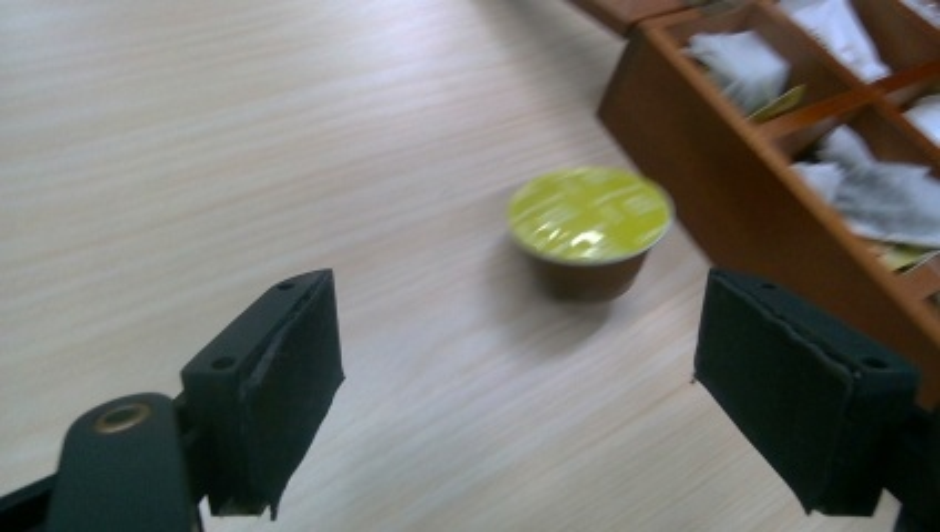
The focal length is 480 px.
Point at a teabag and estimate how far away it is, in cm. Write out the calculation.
Position in the image: (748, 72)
Opposite edges: (710, 34), (774, 98)
Span in pixels = sqrt((774 - 710)^2 + (98 - 34)^2) = 91 px
True span: about 3.7 cm
Distance = focal length * true span / span in pixels = 480 * 3.7 / 91 = 19.5 cm
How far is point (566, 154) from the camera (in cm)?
21.7
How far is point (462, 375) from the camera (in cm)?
16.6
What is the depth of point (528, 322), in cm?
17.7
